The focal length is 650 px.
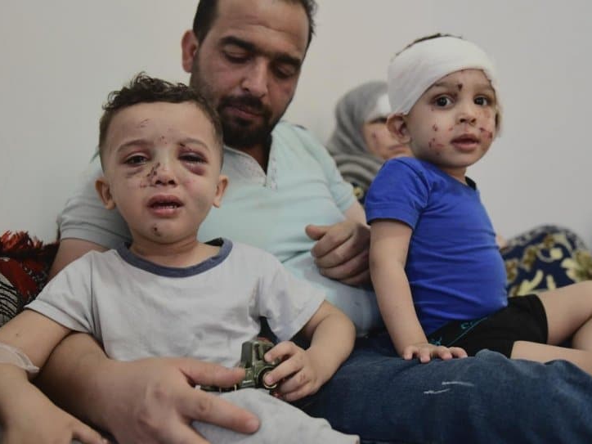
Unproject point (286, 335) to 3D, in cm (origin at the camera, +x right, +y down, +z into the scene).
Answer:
(-2, 18, 105)

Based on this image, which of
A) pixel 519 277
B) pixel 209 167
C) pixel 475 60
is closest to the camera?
pixel 209 167

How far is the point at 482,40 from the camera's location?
2464 mm

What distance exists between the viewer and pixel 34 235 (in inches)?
50.5

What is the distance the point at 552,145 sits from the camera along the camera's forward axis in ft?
8.20

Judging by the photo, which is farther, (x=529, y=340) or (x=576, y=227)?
(x=576, y=227)

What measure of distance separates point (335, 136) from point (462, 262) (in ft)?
3.71

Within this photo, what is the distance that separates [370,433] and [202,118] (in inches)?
21.5

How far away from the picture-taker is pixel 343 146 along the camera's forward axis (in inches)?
87.6

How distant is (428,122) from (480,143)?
0.11m

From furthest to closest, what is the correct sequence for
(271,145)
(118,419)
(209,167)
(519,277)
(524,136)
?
(524,136) > (519,277) > (271,145) > (209,167) > (118,419)

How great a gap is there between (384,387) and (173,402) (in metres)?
0.30

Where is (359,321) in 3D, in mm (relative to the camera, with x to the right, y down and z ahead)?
(123, 194, 1255)

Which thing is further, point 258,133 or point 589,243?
point 589,243

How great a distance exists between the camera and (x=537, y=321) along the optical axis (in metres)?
1.19

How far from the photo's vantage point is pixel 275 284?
1.05 metres

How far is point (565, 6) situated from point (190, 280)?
2.13 meters

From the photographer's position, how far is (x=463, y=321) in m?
1.16

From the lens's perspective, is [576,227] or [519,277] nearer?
[519,277]

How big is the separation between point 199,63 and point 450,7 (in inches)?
54.9

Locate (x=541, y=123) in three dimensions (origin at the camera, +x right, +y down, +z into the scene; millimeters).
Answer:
(957, -382, 2495)

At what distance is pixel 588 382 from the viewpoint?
794 millimetres

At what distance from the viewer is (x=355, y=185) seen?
2.05 meters
